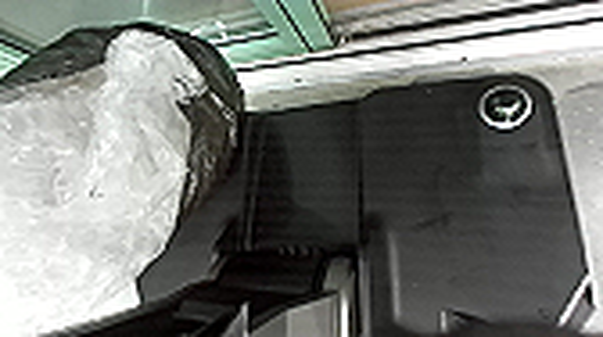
Prompt: Tell me how far into the scene the spot at 425,105 sits, measured from the camera.
Options: 198 millimeters | 863 millimeters | 414 millimeters | 95 millimeters
Response: 414 millimeters

Prompt: What's the depth to the spot at 188,77?
Options: 755 millimeters | 361 millimeters
Response: 361 millimeters

Prompt: what is distance of the spot at 375,51 to the camera
Options: 1223 millimeters | 680 millimeters | 378 millimeters
Response: 680 millimeters

Prompt: Estimate how far from the lens the spot at 156,252 is.
Options: 552 millimeters | 972 millimeters | 314 millimeters | 1711 millimeters
Response: 314 millimeters

